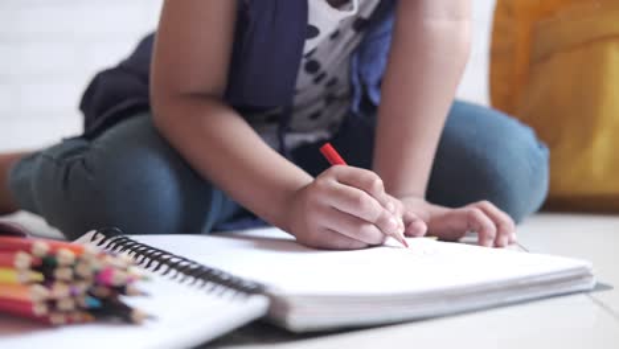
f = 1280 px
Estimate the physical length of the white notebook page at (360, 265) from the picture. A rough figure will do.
26 centimetres
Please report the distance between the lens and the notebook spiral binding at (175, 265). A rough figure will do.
72 centimetres
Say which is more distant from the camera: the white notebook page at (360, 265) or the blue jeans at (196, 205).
the blue jeans
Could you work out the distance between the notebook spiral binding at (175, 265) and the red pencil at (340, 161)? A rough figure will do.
15 centimetres
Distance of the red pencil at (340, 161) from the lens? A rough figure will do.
83 centimetres
